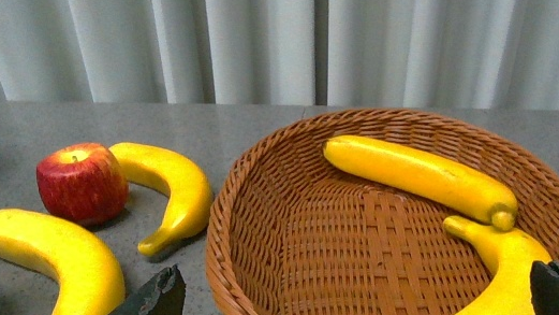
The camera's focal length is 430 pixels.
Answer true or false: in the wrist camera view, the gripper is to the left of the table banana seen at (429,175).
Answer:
True
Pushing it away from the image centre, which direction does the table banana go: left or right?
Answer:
Right
